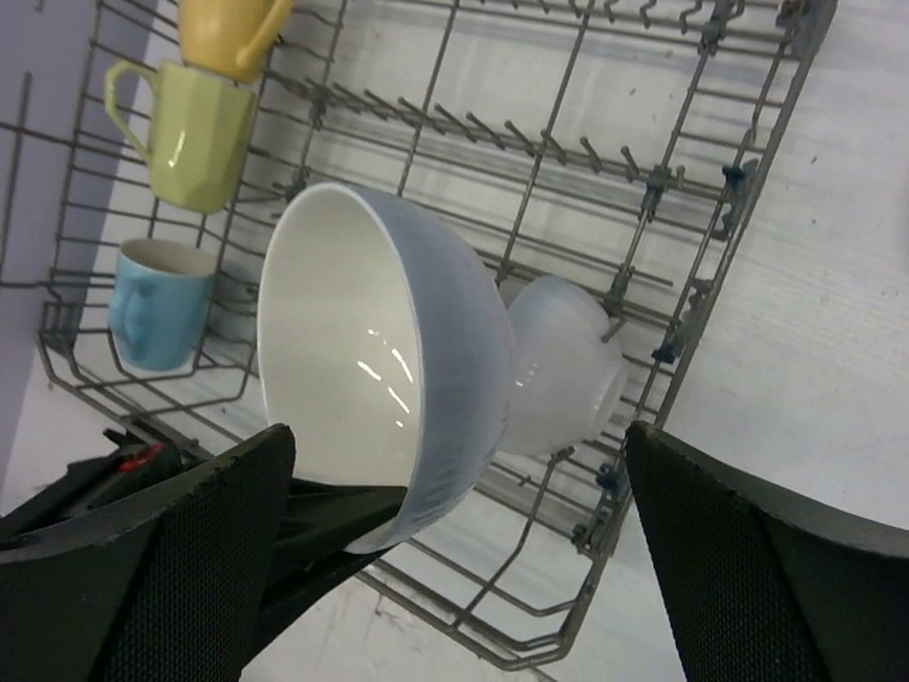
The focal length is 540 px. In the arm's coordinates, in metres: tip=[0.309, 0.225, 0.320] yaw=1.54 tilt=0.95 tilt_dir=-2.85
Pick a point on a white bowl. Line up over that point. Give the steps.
White bowl: at (384, 370)
Going straight down, the gripper lands at: (454, 415)
Gap right in the picture ≈ -0.056 m
Gap up in the picture ≈ 0.010 m
Picture right, in the arm's axes = (cos(yaw), sin(yaw)) = (cos(1.54), sin(1.54)) = (0.031, 1.000)
Picture up, in the arm's axes = (-sin(yaw), cos(yaw)) = (-1.000, 0.031)
Move = gap right * picture right + gap up * picture up = -0.056 * (0.031, 1.000) + 0.010 * (-1.000, 0.031) = (-0.012, -0.056) m
Target = tip + move = (0.309, 0.225) + (-0.012, -0.056) = (0.297, 0.169) m
Distance to move = sqrt((-0.012)^2 + (-0.056)^2) = 0.057 m
Already lined up (within 0.02 m)? 0.057 >= 0.02, so no
